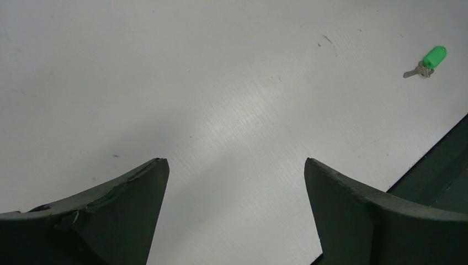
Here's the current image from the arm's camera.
The camera sees the green-tagged key at column 432, row 59 at a depth of 36.7 centimetres.
The side-to-side move that centers the gripper on the green-tagged key at column 432, row 59 is 30.4 centimetres to the right.
